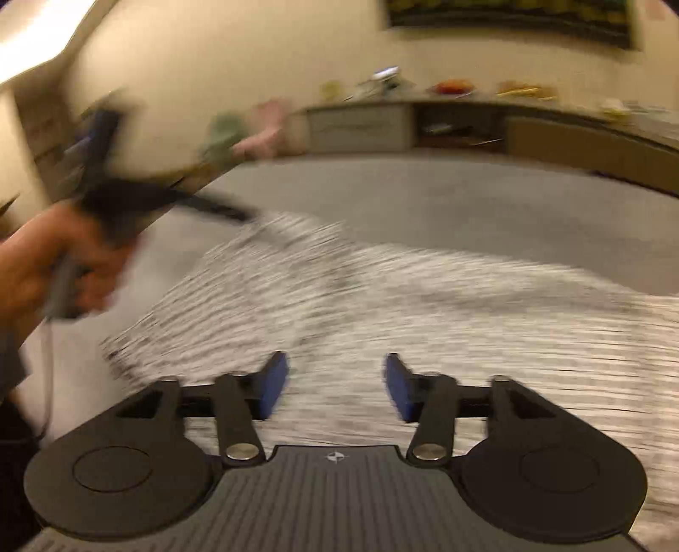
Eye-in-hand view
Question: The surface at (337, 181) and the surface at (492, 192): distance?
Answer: 26.7 cm

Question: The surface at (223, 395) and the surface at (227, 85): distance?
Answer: 254.6 cm

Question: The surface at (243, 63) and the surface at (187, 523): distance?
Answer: 247.0 cm

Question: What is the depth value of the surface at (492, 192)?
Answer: 43.2 cm

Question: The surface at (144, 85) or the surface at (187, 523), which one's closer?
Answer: the surface at (187, 523)

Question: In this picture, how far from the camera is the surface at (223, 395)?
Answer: 7.6 cm

